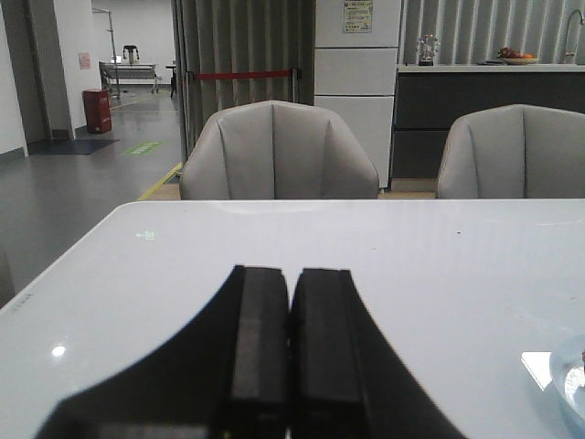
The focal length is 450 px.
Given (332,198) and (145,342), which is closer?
(145,342)

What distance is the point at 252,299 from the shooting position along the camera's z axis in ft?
0.329

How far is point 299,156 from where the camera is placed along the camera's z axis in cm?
118.9

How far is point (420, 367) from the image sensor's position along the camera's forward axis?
1.413 ft

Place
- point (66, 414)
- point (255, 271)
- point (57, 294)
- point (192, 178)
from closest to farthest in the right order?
1. point (66, 414)
2. point (255, 271)
3. point (57, 294)
4. point (192, 178)

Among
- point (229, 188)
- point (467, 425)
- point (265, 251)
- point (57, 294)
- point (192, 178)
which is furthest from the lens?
point (229, 188)

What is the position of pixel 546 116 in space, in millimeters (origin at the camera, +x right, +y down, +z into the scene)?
(613, -200, 1096)

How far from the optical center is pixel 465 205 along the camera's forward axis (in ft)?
2.937

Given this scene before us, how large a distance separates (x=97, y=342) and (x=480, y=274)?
0.480 meters

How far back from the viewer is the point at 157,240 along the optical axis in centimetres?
73.0

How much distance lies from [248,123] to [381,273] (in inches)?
27.15

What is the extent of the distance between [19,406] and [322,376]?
0.415m

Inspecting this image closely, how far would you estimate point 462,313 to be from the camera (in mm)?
519

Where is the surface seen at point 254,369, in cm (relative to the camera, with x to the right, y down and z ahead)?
(-0.7, 3.0, 7.9)

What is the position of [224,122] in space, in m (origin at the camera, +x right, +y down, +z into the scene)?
(-0.180, -0.201, 1.170)

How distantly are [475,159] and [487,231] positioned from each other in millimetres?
371

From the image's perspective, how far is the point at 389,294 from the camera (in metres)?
0.560

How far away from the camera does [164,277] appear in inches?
23.86

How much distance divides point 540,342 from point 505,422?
0.449 feet

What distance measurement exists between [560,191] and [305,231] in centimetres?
69.1

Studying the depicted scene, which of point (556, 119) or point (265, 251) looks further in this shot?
point (556, 119)

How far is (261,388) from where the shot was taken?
7.4cm
